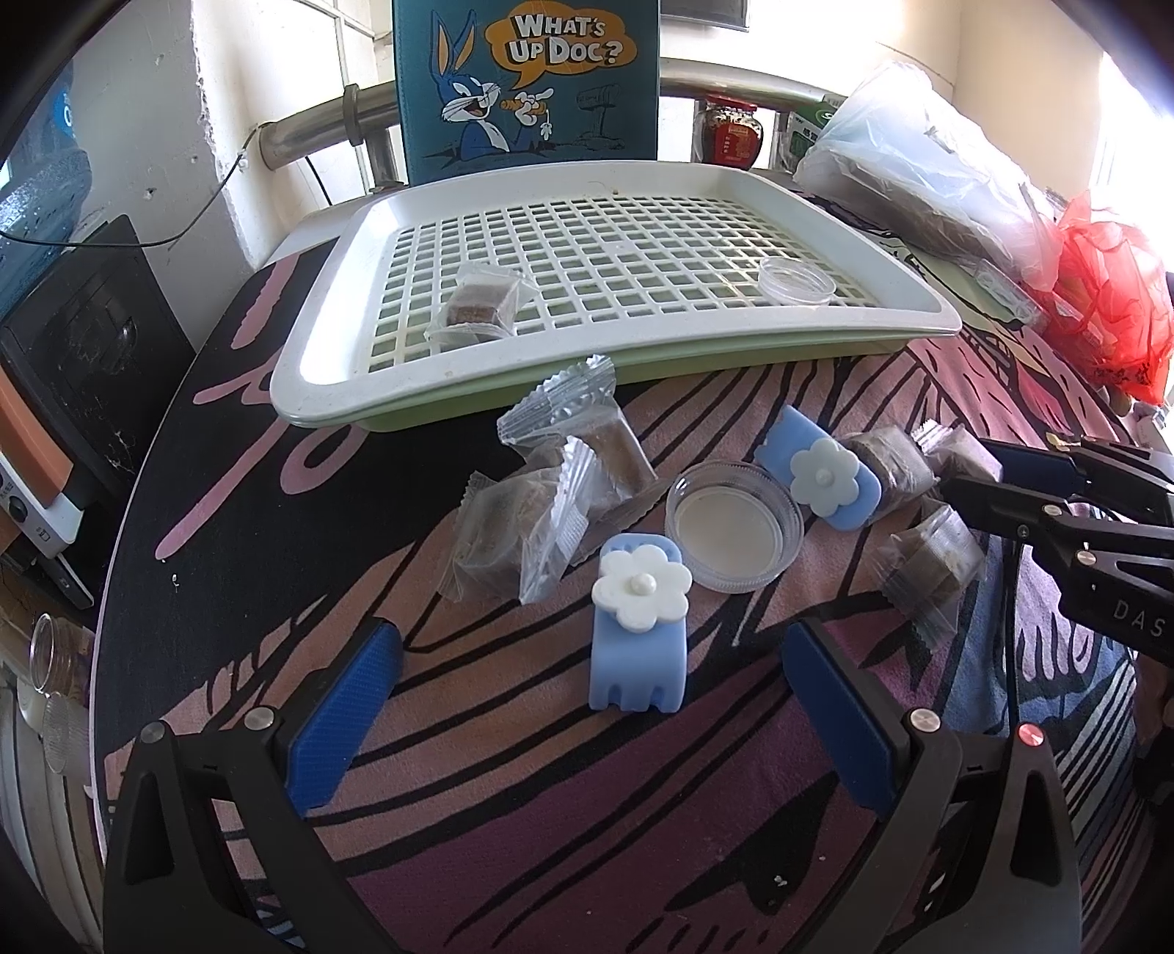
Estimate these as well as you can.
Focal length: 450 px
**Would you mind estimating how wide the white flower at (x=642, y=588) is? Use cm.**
around 2.3 cm

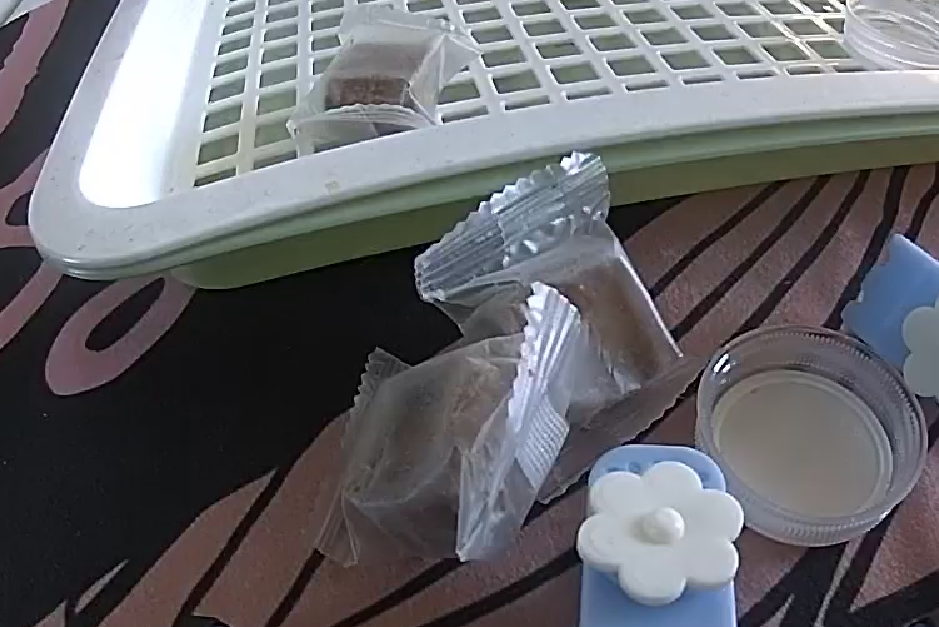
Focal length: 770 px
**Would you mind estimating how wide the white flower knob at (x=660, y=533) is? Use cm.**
around 2.2 cm

